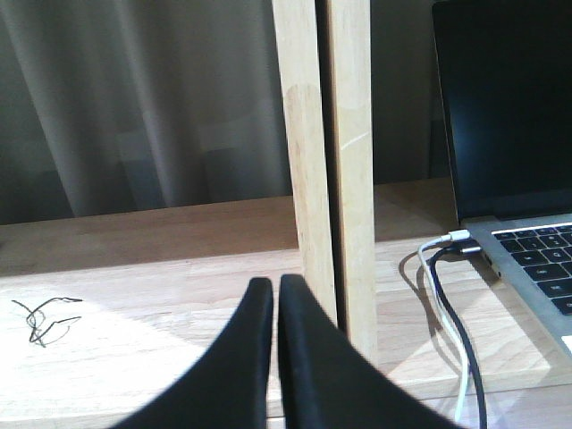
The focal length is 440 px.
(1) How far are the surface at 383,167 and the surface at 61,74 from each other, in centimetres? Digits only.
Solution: 44
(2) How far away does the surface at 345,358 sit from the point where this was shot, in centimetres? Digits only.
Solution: 8
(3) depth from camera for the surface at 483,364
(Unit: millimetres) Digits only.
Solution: 304
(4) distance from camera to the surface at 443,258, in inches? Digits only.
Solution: 16
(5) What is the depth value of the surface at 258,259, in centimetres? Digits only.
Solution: 44
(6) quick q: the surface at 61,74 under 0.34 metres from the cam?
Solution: no
